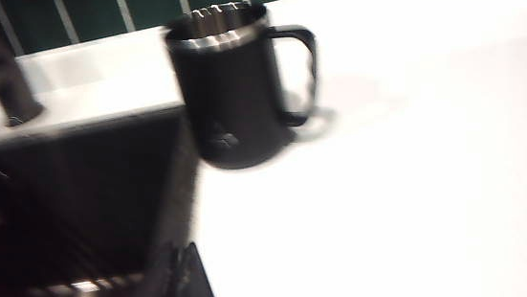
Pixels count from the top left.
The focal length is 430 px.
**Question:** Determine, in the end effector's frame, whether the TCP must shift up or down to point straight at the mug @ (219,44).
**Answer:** Down.

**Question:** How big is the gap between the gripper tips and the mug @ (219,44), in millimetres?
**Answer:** 214 mm.

